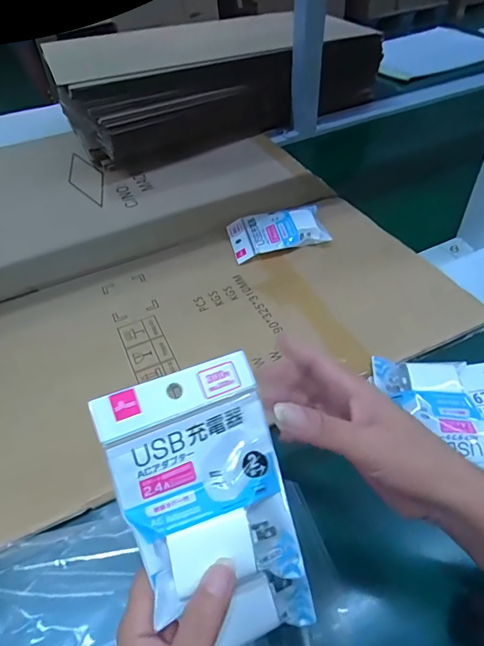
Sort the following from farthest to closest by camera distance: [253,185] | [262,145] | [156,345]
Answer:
[262,145]
[253,185]
[156,345]

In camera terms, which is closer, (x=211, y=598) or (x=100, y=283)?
(x=211, y=598)

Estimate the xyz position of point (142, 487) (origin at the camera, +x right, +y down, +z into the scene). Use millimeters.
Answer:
(-56, 93, 247)

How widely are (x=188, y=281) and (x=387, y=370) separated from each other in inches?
10.86

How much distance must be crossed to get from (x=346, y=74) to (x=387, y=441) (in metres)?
0.964

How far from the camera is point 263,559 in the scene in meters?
0.246

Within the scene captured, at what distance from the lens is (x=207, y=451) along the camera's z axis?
0.261m

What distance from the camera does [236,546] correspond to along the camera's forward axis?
9.54 inches

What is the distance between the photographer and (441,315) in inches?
21.13

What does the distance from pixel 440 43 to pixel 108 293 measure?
4.575 feet

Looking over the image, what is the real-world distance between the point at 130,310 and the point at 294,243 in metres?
0.237

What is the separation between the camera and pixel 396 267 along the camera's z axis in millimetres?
576

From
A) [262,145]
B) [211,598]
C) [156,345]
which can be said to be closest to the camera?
[211,598]

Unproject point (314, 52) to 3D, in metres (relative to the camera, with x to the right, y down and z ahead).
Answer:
(0.131, -0.489, 0.792)

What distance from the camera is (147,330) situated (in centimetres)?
51.5

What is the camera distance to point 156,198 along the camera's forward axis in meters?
0.725

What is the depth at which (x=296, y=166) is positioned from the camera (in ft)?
2.538

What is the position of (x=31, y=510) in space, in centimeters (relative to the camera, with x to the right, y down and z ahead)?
(-18.7, 16.7, 39.0)

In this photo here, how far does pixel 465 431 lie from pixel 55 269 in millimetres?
538

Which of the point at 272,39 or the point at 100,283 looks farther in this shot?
the point at 272,39

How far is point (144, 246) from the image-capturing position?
2.145ft

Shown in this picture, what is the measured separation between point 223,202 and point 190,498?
56.7 centimetres

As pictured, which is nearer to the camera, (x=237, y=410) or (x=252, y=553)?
(x=252, y=553)
